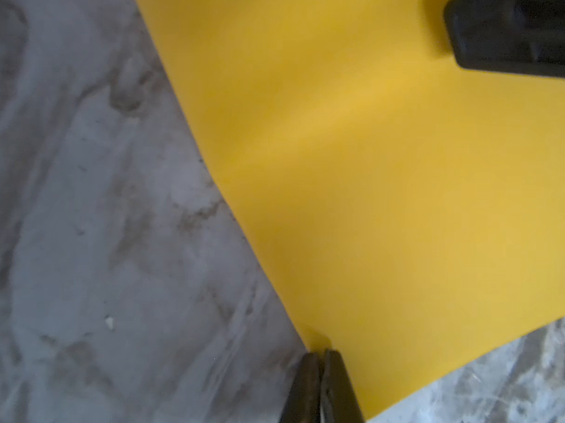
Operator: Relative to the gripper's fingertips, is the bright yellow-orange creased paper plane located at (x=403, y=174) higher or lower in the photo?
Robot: Higher
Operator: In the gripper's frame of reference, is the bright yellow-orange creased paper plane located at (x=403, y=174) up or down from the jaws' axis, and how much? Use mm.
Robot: 52 mm up
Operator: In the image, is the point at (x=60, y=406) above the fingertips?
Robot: No
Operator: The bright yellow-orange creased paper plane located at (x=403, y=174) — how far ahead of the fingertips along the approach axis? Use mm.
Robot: 21 mm
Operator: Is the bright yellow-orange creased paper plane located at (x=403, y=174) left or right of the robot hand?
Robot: Right
